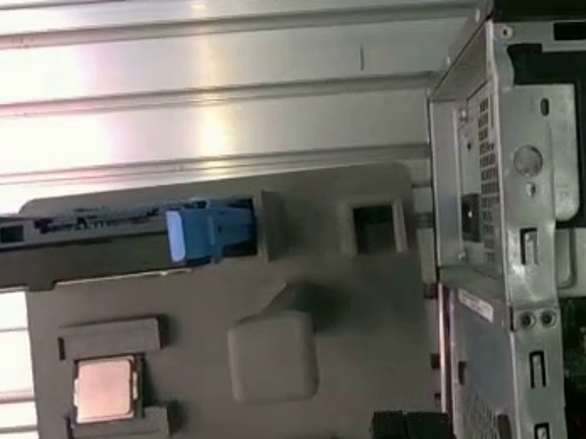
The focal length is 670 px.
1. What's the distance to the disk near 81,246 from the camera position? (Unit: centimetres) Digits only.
23.1
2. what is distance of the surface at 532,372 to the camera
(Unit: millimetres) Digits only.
201
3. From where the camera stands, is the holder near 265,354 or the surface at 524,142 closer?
surface at 524,142
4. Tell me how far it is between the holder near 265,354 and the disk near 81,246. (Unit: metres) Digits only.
0.071
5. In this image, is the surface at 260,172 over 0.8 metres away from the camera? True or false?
false
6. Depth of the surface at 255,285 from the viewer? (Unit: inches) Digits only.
14.7
